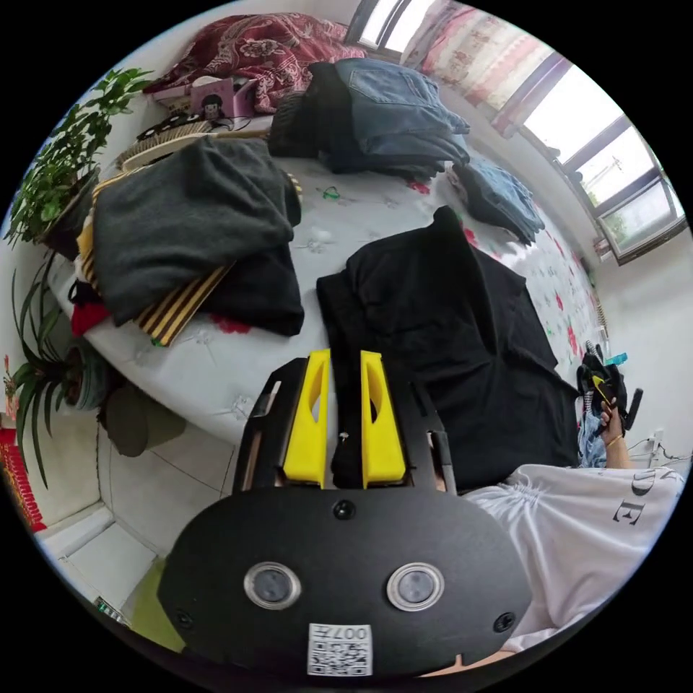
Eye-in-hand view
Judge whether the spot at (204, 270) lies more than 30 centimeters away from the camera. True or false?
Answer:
false
